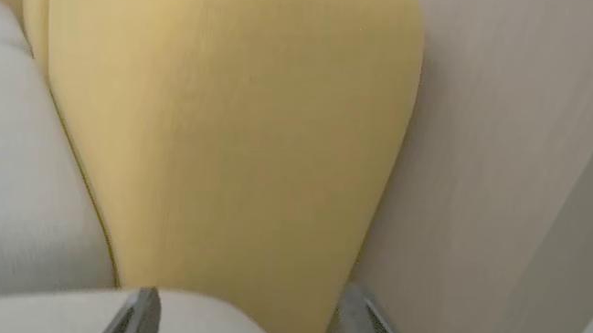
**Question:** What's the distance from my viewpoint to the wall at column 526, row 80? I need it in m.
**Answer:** 0.460 metres

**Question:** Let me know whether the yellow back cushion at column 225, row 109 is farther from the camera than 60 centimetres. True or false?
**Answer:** false

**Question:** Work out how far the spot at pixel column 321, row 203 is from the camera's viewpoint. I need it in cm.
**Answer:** 52.0 centimetres

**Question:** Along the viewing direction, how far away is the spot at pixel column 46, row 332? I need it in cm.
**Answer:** 27.9 centimetres

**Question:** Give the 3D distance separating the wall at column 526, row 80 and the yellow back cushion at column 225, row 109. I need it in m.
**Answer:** 0.277 metres

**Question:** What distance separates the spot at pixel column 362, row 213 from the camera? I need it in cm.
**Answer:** 55.9 centimetres

